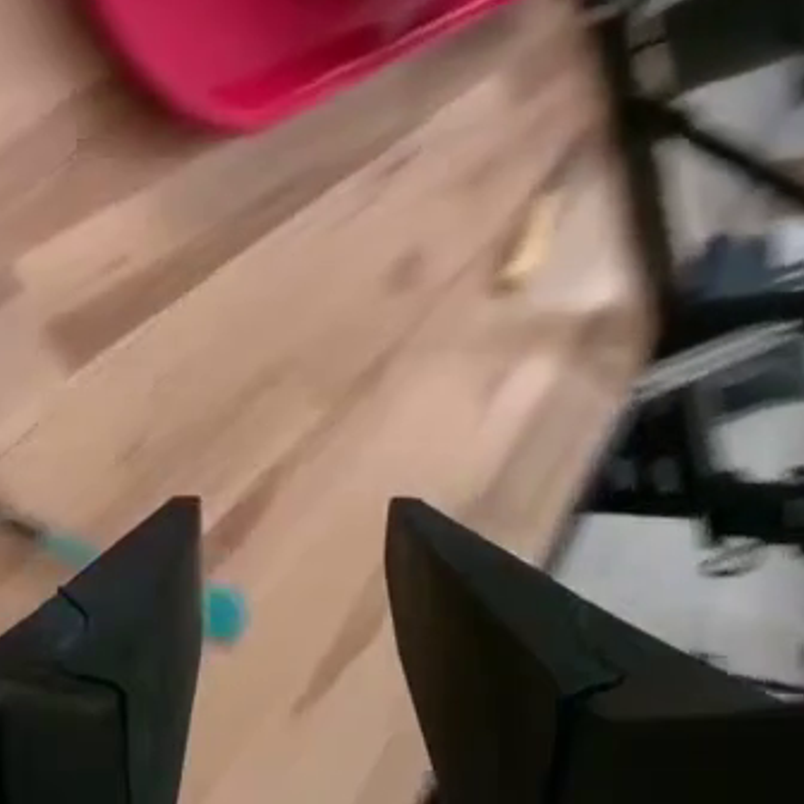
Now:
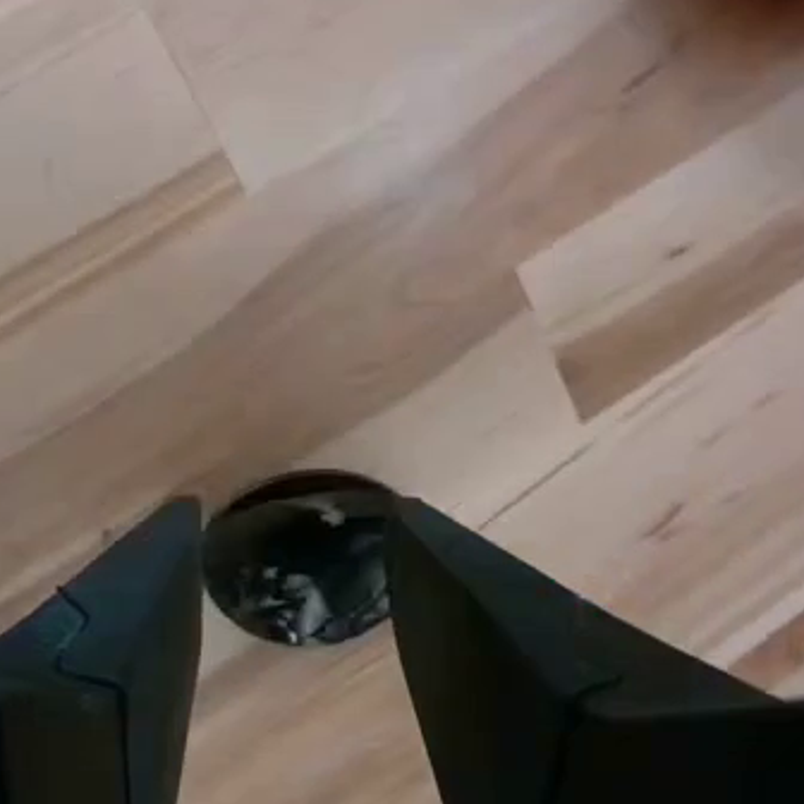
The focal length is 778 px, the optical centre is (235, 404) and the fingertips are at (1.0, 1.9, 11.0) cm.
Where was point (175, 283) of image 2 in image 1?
out of view
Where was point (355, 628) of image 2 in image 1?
out of view
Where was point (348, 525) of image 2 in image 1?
out of view
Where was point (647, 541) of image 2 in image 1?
[122, 463]
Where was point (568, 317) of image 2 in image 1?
[52, 298]
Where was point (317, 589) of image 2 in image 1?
out of view
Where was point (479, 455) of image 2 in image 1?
out of view
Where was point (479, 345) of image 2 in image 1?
out of view
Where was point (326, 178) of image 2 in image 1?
out of view
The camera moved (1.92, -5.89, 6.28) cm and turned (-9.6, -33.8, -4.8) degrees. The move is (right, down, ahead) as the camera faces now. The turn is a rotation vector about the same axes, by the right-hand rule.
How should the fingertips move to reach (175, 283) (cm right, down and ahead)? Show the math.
In image 1: out of view, so can't triangulate
Estimated depth ≈ 16.7 cm
Right of the camera = (x - centre x) * depth / focal length = (175 - 235) * 16.7 / 778 = -1.3 cm
Down from the camera = (y - centre y) * depth / focal length = (283 - 404) * 16.7 / 778 = -2.6 cm
Offset = (right, down, depth) - fingertips = (-1.3, -2.6, 16.7) - (1.0, 1.9, 11.0) = (-2.3, -4.5, 5.7) cm
Would the fingertips close on that exact spot? no
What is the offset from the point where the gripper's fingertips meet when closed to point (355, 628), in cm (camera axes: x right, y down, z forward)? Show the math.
In image 1: out of view, so can't triangulate
Estimated depth ≈ 17.4 cm
Right of the camera = (x - centre x) * depth / focal length = (355 - 235) * 17.4 / 778 = 2.7 cm
Down from the camera = (y - centre y) * depth / focal length = (628 - 404) * 17.4 / 778 = 5.0 cm
Offset = (right, down, depth) - fingertips = (2.7, 5.0, 17.4) - (1.0, 1.9, 11.0) = (1.7, 3.1, 6.4) cm
Would the fingertips close on that exact spot? no
